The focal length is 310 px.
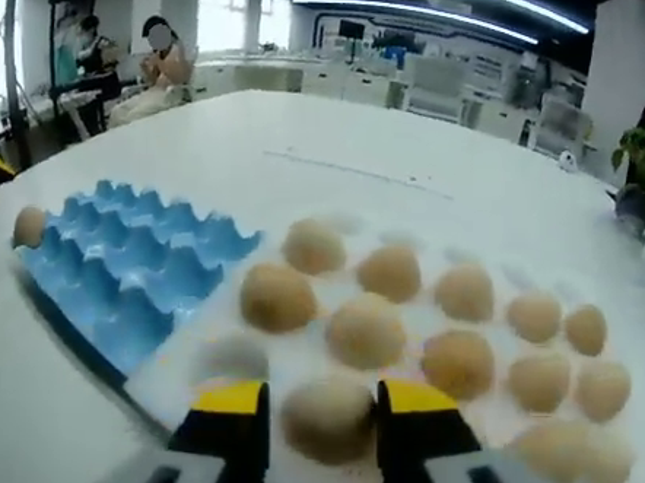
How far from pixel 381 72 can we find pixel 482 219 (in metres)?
2.525

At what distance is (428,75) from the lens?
2066mm

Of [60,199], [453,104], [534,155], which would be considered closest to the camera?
[60,199]

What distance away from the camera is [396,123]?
75.9 centimetres

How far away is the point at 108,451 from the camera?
0.340 ft

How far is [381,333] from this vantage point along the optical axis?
0.145m

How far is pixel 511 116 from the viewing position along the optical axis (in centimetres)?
198.5

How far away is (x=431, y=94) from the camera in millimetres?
2141

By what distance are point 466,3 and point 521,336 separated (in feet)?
22.150

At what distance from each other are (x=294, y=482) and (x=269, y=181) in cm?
33.4

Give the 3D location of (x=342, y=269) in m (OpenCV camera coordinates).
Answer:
(0.013, 0.018, 0.199)

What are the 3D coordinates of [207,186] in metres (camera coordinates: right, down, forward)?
(-0.142, -0.068, 0.357)

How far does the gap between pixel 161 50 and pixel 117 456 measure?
2377mm

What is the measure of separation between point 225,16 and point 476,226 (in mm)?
6254

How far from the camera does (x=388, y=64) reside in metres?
2.340

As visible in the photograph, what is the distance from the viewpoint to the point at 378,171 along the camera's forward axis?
440 millimetres

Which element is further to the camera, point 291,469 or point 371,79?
point 371,79

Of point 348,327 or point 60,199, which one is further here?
point 60,199

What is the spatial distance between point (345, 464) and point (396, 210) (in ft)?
0.919

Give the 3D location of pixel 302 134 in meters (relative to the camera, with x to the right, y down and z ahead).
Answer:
(-0.038, -0.206, 0.569)

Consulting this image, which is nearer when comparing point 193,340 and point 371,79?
point 193,340

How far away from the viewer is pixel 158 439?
0.390 ft

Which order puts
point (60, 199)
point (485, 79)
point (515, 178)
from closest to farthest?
point (60, 199)
point (515, 178)
point (485, 79)
